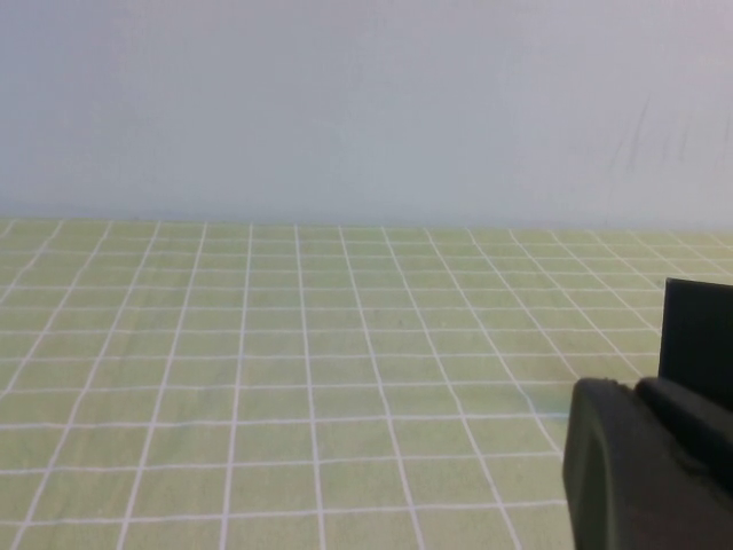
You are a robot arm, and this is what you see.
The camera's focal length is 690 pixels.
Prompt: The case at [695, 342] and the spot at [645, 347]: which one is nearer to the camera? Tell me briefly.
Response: Should be the case at [695, 342].

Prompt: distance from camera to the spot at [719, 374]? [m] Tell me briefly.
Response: Depth: 0.412m.

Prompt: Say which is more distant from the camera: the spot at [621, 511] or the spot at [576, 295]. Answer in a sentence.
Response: I'd go with the spot at [576, 295].

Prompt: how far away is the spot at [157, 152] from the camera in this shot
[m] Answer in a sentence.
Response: That's 0.735m.

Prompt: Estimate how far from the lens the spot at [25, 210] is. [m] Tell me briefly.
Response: 0.751m from the camera.

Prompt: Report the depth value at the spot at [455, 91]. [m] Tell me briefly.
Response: About 0.733m.

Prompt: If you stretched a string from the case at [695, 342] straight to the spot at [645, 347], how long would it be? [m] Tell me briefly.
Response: 0.140m

